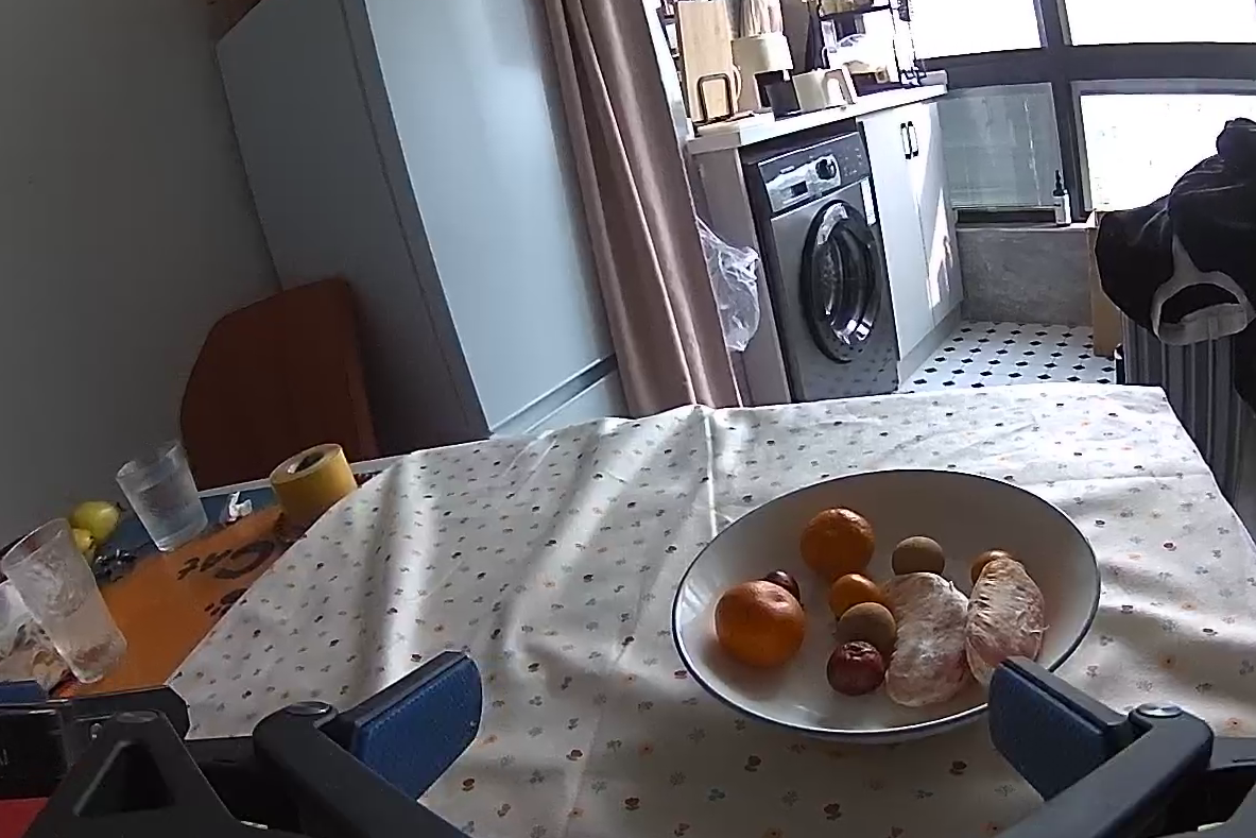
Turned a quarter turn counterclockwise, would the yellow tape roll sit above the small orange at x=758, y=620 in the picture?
no
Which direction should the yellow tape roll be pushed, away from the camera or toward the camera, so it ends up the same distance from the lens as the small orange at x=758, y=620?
toward the camera
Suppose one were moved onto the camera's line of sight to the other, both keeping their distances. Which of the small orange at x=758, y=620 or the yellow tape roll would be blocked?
the yellow tape roll
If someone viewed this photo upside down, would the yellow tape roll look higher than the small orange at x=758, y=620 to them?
no
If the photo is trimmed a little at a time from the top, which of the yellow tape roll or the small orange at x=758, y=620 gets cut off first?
the yellow tape roll
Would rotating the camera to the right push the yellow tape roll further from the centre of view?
yes
